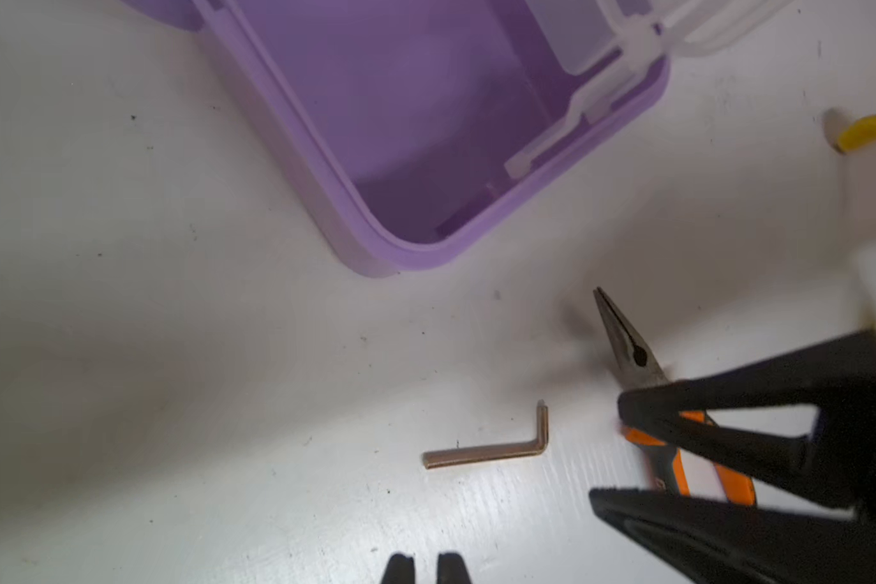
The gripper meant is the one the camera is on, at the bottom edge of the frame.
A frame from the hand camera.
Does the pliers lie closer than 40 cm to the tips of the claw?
Yes
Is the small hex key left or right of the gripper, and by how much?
Right by 2.7 cm
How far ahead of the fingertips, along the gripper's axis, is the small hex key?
10.5 cm
